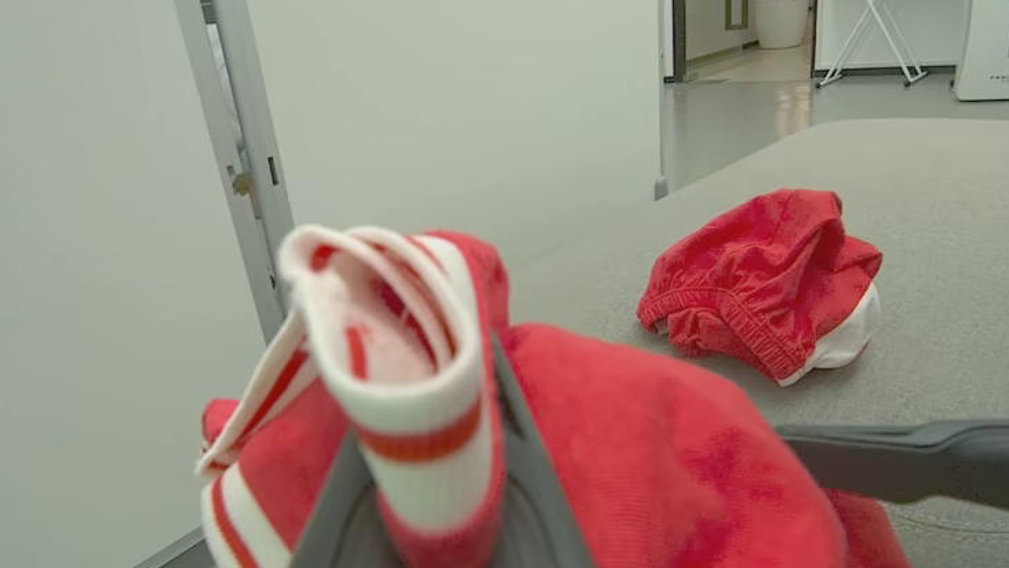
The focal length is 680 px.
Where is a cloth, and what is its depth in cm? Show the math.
Location: (760, 297)
Edge pixels: (717, 217), (811, 368)
Size in the image = √((811 - 717)² + (368 - 217)²) = 178 px
Actual size ≈ 12.8 cm
Distance from the camera = focal length · actual size / size in the image = 680 · 12.8 / 178 = 48.9 cm
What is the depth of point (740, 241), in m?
0.49
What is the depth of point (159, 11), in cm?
71.5
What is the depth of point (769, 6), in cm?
449.3
